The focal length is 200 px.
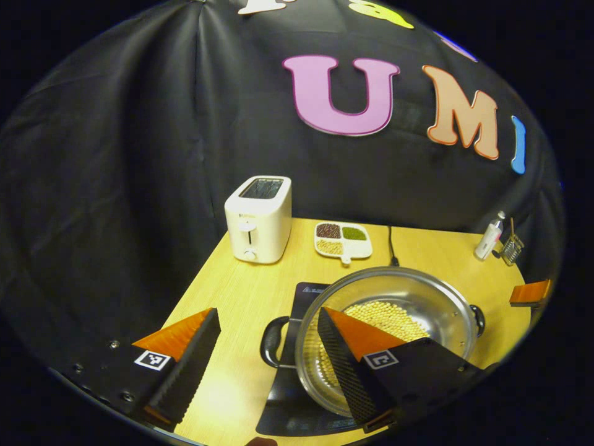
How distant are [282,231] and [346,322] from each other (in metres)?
0.34

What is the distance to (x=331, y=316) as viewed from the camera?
12.1cm

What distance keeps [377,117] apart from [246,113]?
1.184 feet

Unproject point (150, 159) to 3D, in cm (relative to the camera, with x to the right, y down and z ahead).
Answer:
(-35.1, -18.2, 36.0)

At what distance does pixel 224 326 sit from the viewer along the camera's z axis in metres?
0.30

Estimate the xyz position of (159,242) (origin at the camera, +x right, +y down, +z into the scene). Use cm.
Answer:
(-36.2, 5.9, 43.2)

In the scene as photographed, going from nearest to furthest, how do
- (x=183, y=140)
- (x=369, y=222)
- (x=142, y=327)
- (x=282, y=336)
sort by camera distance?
1. (x=282, y=336)
2. (x=142, y=327)
3. (x=183, y=140)
4. (x=369, y=222)

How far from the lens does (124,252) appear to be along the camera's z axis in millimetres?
308

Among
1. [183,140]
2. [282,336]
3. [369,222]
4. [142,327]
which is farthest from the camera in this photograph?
[369,222]

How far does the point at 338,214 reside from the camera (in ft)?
2.01

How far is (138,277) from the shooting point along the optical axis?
347 mm

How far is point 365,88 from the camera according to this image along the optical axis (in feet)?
1.24

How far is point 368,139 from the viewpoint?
46.0 cm

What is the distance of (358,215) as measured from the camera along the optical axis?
0.60 meters

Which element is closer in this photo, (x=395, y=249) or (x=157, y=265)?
(x=157, y=265)

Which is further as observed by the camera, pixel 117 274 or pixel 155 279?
pixel 155 279

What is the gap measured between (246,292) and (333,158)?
0.44m

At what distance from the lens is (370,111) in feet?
1.36

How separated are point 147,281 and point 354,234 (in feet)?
1.92

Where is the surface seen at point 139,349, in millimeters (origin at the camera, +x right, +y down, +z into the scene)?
(-68, 66, 48)

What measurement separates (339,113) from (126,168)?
0.53 m

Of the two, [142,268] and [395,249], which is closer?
[142,268]

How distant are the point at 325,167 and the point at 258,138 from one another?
0.21 m
